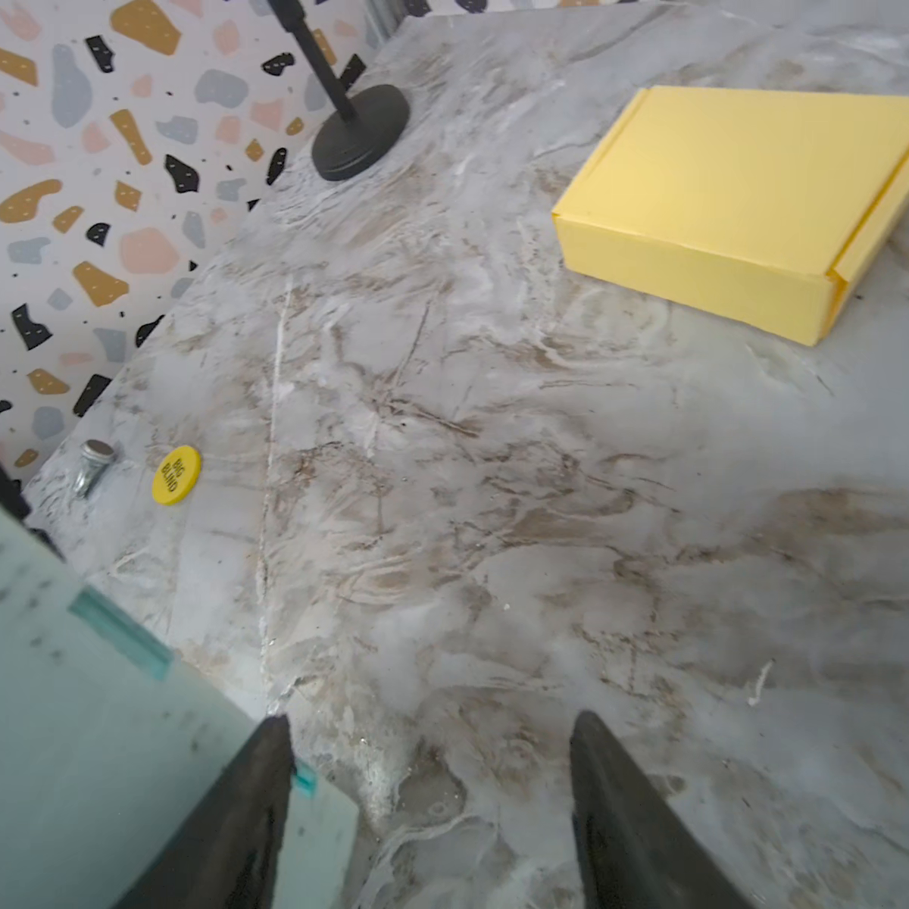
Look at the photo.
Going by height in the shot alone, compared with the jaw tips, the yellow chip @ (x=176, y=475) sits higher.
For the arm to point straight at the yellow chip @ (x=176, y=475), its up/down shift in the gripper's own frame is 12.6 cm down.
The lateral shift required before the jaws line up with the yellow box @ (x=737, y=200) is 15.6 cm right.
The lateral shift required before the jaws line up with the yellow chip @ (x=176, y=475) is 20.8 cm left.
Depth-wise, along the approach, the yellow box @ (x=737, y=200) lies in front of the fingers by 21.5 cm.
